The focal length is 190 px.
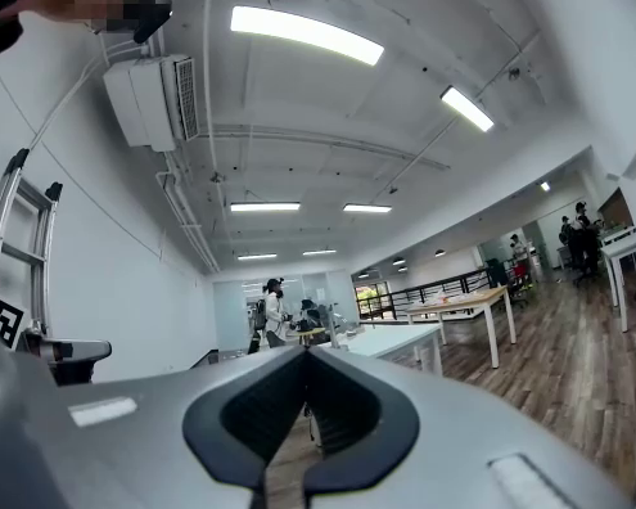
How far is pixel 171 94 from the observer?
115.0 centimetres

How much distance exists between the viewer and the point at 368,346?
43.53 inches

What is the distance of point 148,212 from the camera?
2332 mm

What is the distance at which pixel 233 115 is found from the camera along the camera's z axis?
77.76 inches

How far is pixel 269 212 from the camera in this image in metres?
5.077

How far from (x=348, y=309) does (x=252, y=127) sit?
5982 mm

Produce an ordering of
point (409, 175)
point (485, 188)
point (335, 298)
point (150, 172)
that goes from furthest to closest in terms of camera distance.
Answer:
1. point (335, 298)
2. point (409, 175)
3. point (485, 188)
4. point (150, 172)

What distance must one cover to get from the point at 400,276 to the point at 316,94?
5.754m

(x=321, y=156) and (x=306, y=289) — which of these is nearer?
(x=321, y=156)

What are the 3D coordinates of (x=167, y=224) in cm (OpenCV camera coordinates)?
(-287.8, -57.8, 308.9)

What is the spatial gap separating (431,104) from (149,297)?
4.998 metres

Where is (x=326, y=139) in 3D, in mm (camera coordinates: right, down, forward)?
(144, -1707, 2610)

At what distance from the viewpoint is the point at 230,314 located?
585.1cm

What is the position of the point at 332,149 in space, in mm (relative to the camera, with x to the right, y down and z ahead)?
(262, -1865, 3180)

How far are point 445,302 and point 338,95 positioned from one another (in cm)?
297.9

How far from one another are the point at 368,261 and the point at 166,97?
6.903 m

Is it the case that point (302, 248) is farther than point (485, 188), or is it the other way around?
point (302, 248)

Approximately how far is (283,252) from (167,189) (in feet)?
15.479

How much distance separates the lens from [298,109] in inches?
85.89

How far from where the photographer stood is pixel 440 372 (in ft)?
3.502

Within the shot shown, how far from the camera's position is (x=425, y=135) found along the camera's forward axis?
285.9cm

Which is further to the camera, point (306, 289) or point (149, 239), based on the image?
point (306, 289)

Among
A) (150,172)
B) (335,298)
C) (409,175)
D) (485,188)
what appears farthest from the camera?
(335,298)
